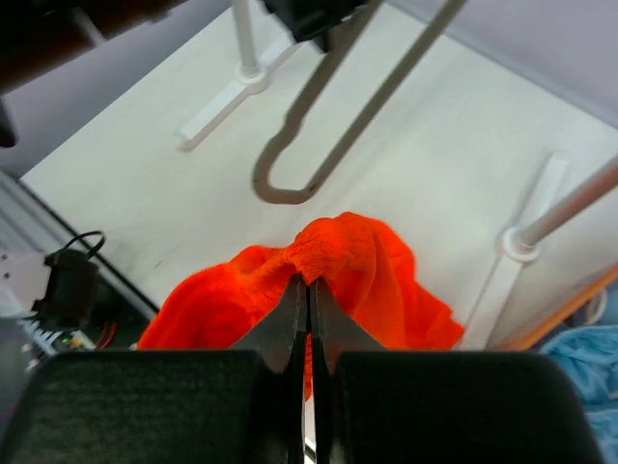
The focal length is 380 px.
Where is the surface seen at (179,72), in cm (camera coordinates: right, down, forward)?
(-24.5, -30.0, 68.8)

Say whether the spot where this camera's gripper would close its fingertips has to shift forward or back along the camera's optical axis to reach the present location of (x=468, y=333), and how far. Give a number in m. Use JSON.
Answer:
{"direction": "forward", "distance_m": 0.368}

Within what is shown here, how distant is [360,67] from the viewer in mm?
696

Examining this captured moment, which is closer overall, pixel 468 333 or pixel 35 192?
pixel 468 333

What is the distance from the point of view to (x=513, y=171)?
24.36 inches

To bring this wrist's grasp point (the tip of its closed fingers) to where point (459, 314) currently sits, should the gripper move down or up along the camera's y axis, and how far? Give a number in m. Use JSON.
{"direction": "down", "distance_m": 0.092}

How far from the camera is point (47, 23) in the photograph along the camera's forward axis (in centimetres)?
9.7

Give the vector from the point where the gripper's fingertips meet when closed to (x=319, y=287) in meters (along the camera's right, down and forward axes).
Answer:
(0.004, -0.002, -0.021)

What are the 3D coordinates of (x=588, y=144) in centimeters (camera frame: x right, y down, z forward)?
(47.3, -15.7, 64.2)

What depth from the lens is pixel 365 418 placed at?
0.032 meters

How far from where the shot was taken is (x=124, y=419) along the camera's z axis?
3.1 cm

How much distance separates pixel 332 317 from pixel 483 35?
0.783 metres

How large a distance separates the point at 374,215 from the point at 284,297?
0.484 metres

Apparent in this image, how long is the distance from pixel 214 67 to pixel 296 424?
2.423ft

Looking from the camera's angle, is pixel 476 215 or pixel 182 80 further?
pixel 182 80

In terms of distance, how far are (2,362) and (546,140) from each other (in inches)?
35.24

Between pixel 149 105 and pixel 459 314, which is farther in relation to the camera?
pixel 149 105

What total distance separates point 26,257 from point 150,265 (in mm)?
187

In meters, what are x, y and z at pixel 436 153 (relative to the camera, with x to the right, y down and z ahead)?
(0.207, -0.138, 0.630)

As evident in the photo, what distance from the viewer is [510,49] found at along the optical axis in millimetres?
686

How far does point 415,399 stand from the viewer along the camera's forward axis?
3.2 centimetres

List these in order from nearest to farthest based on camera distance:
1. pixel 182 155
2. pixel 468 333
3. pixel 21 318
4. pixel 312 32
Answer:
1. pixel 312 32
2. pixel 21 318
3. pixel 468 333
4. pixel 182 155

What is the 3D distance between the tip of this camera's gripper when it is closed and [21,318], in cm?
40.0

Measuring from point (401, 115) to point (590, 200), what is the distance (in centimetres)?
34.2

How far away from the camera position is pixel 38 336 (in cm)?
51.7

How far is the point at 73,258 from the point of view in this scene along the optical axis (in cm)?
42.1

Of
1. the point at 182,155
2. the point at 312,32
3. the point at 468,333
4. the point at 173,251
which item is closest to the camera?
the point at 312,32
